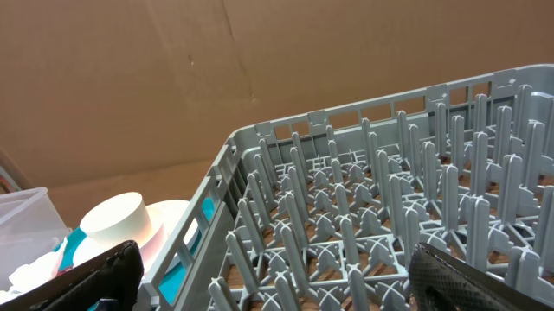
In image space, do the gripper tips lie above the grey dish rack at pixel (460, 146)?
No
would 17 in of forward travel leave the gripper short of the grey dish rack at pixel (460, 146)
No
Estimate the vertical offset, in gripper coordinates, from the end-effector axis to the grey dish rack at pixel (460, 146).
0.074 m down
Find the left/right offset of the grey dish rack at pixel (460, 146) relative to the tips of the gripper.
0.248 m right
